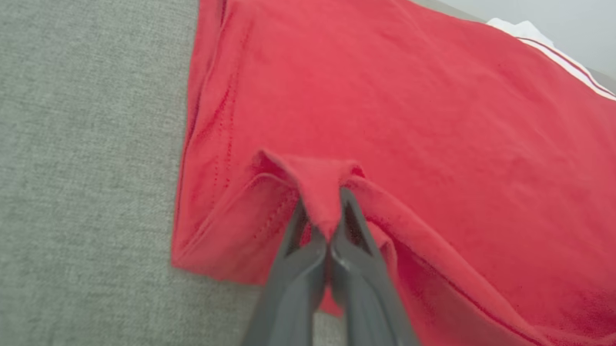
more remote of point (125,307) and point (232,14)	Point (232,14).
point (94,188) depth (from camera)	5 inches.
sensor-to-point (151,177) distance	6 inches.
